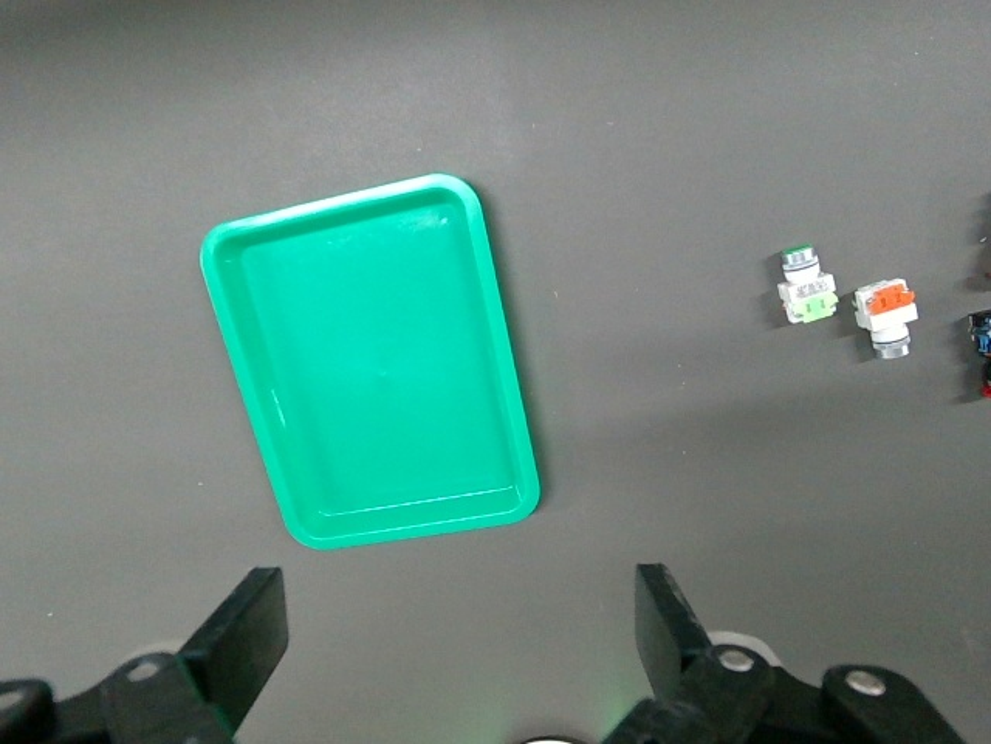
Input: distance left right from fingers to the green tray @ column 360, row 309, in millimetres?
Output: left: 123 mm
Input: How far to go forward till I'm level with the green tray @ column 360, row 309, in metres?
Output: 0.414 m
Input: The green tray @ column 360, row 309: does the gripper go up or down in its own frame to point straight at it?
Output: up
